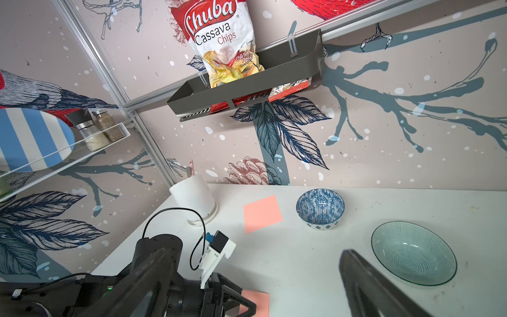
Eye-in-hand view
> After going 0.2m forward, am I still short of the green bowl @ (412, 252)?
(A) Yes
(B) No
B
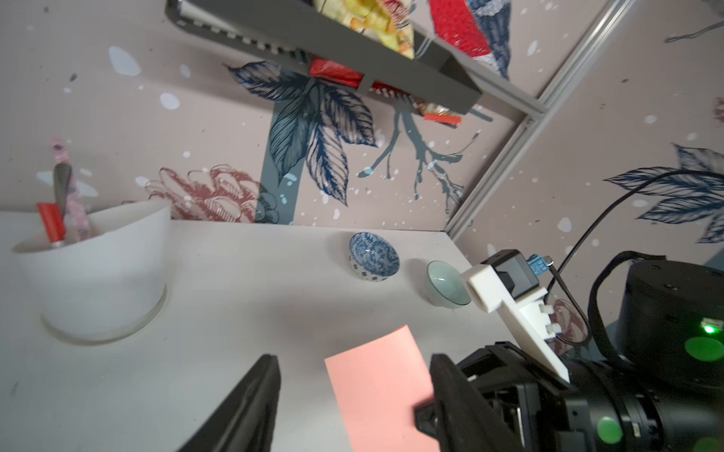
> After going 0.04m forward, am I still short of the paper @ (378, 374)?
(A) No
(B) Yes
B
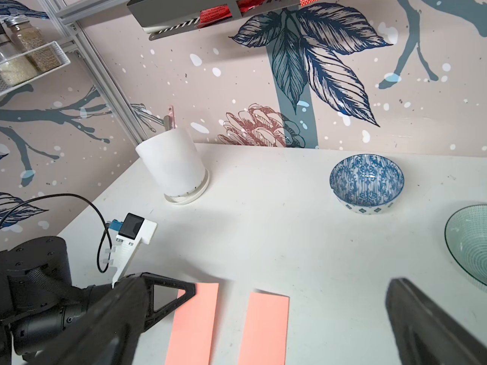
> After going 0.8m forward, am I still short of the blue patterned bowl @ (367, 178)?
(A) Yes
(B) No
B
